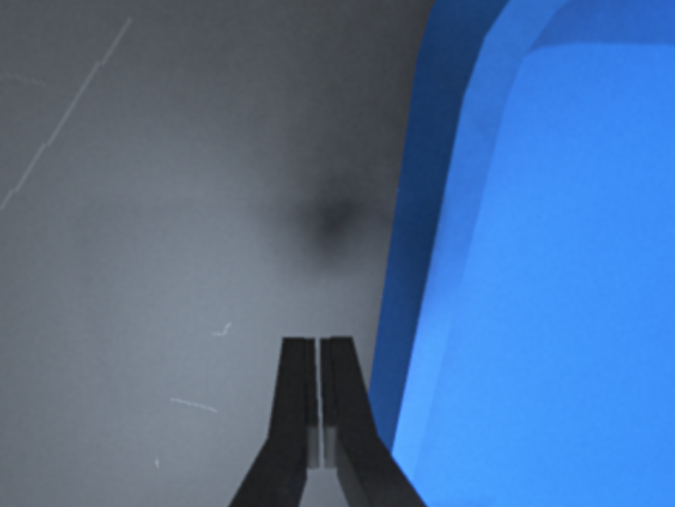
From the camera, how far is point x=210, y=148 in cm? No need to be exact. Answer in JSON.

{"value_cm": 11}

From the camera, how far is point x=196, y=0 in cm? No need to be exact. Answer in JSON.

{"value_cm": 10}

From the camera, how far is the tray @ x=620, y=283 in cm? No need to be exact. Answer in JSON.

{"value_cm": 14}

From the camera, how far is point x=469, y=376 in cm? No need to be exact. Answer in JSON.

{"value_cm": 16}

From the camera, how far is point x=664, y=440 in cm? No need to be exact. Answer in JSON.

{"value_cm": 19}

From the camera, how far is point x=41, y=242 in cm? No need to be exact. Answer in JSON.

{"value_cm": 12}

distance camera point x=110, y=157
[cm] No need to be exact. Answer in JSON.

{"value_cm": 11}

